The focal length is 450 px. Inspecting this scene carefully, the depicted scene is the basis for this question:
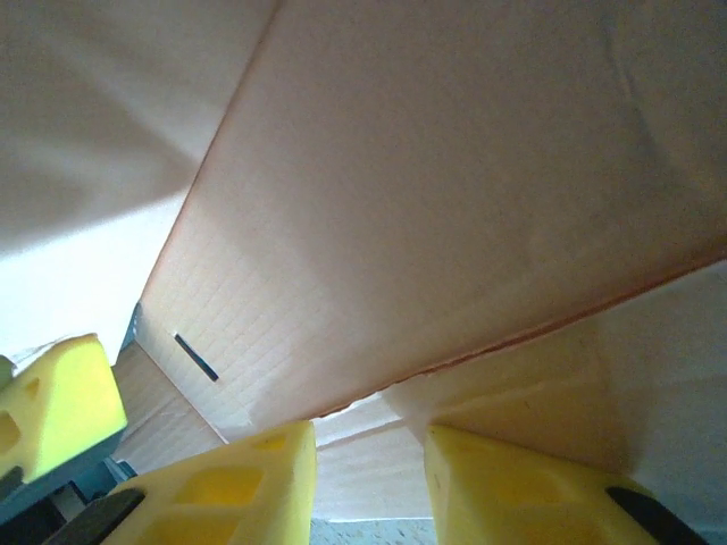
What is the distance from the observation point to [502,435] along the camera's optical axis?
79 millimetres

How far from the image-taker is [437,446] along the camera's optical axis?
0.08 meters

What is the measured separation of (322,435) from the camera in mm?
121

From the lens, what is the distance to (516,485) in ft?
0.23

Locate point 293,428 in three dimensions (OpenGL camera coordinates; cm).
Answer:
(-1.4, -2.9, -8.4)

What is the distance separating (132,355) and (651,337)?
0.588ft

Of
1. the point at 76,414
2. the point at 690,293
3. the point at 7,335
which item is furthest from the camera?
the point at 76,414

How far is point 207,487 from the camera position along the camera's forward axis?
0.07 m

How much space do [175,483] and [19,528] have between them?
13.8cm

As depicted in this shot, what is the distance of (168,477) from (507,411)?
2.18 inches

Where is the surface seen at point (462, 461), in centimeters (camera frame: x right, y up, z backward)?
(1.6, -3.0, -7.1)

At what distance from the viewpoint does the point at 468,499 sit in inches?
2.42

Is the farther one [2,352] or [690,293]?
[2,352]

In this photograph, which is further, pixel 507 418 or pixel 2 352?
pixel 2 352

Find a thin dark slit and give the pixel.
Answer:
(195,357)

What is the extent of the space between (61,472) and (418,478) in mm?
109

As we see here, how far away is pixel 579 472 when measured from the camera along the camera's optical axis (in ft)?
0.22

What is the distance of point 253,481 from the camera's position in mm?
71
